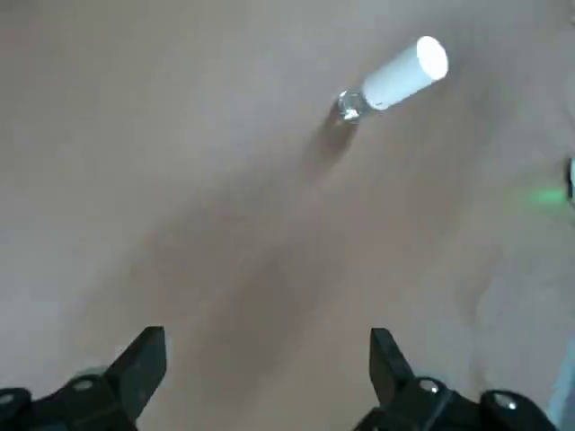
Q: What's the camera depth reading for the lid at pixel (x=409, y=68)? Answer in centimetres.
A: The distance between the lens and the lid at pixel (x=409, y=68) is 46.6 centimeters.
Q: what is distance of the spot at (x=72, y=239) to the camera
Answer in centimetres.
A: Measured from the camera, the spot at (x=72, y=239) is 39.7 centimeters away.
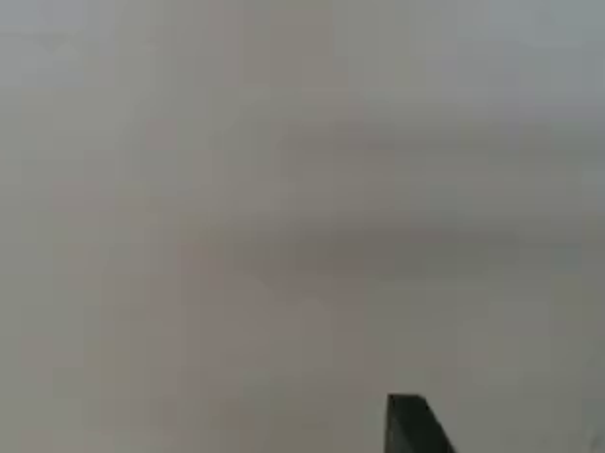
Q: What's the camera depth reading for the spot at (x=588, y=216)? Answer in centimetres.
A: The distance between the lens and the spot at (x=588, y=216) is 66.8 centimeters.
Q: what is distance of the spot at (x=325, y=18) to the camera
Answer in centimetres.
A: Measured from the camera, the spot at (x=325, y=18) is 59.6 centimeters away.
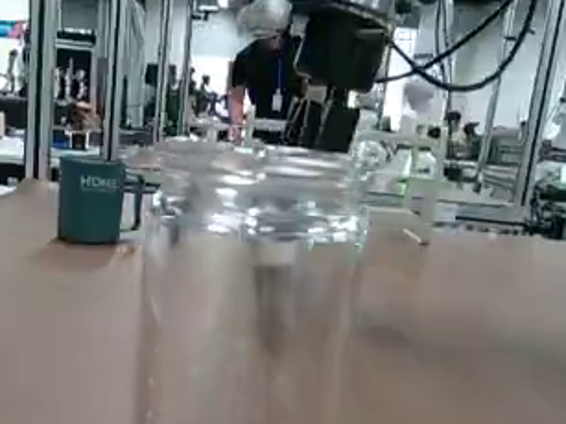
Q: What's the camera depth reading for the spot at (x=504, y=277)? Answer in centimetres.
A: The distance between the lens and the spot at (x=504, y=277) is 95.3 centimeters.
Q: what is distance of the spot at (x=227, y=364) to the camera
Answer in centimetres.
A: Measured from the camera, the spot at (x=227, y=364) is 15.7 centimeters away.
